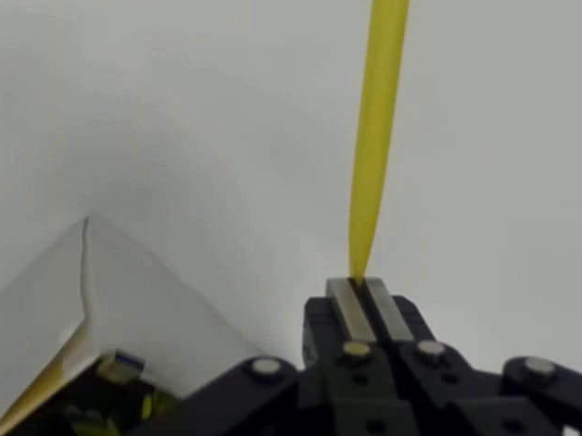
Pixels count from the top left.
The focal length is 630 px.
Does the gap between the lens and the surface at 217,242 exceed 70 centimetres? True or false?
false

Estimate the distance from the camera to the surface at 193,234. Measure in cm. Digits only.
30.6

Give the depth of the surface at 451,210 relative to the camera. Measure in cm. Digits only.
34.4

is the surface at 230,266 nearer to camera compared to the surface at 31,330
True or false?
false

Relative to the camera, is the surface at 561,290 farther off than the surface at 189,167? True or false?
true

How far is the surface at 561,290 from the surface at 451,210, in cm? Digits only.
10.5

